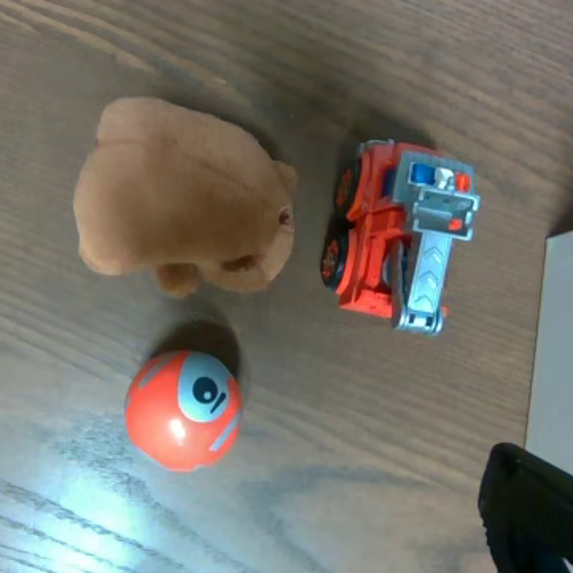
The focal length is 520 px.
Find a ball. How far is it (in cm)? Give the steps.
Location: (182, 408)
Endpoints: (182, 352), (182, 470)
Apparent span = 470 − 352 = 118 px
Physical span ≈ 5.5 cm
Depth = focal length × physical span / apparent span = 520 × 5.5 / 118 = 24.2 cm
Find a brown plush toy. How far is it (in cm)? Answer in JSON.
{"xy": [185, 190], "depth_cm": 21.4}
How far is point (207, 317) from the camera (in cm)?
29.7
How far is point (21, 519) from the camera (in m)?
0.278
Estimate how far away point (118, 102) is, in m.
0.240
